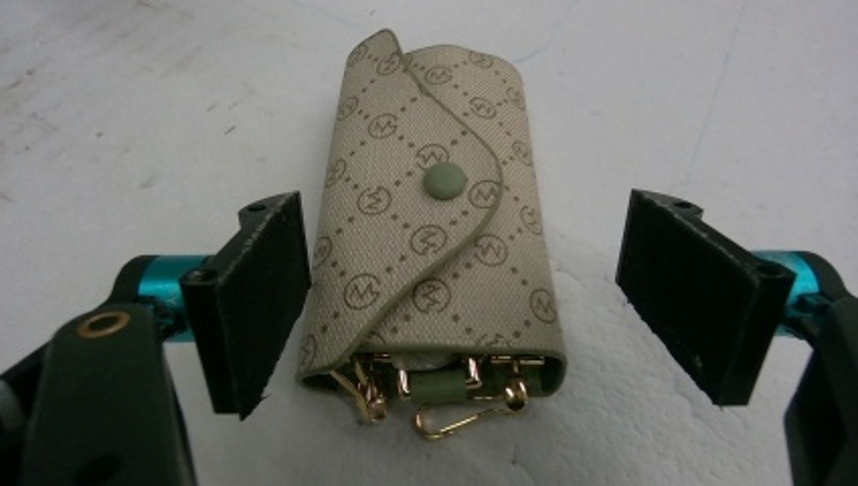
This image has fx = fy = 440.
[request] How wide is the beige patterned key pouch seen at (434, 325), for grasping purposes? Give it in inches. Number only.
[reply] 2.2
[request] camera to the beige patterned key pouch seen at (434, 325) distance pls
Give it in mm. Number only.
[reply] 95
